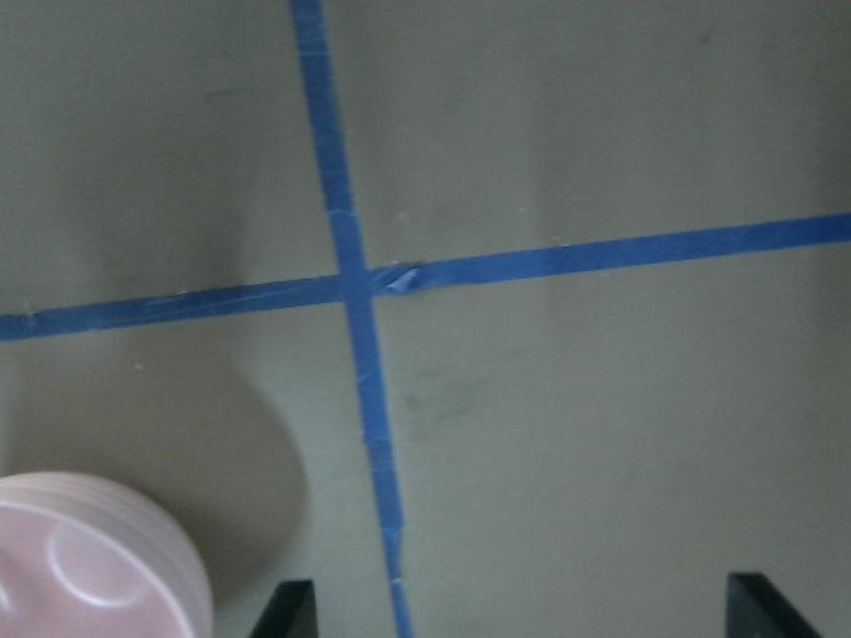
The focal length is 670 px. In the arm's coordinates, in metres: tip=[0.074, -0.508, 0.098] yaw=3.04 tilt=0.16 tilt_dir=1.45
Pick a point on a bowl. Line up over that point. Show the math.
Bowl: pixel (81, 603)
Going straight down, the gripper lands at: (500, 432)
Error right in the picture ≈ -0.169 m
Error up in the picture ≈ -0.067 m
Picture right, in the arm's axes = (cos(yaw), sin(yaw)) = (cos(3.04), sin(3.04)) = (-0.995, 0.101)
Picture up, in the arm's axes = (-sin(yaw), cos(yaw)) = (-0.101, -0.995)
Move = error right · picture right + error up · picture up = -0.169 · (-0.995, 0.101) + (-0.067) · (-0.101, -0.995) = (0.175, 0.050) m
Target = tip + move = (0.074, -0.508) + (0.175, 0.050) = (0.249, -0.458) m
Distance to move = √(0.175² + 0.050²) = 0.182 m
Lined up before moving (within 0.02 m)? 0.182 ≥ 0.02, so no
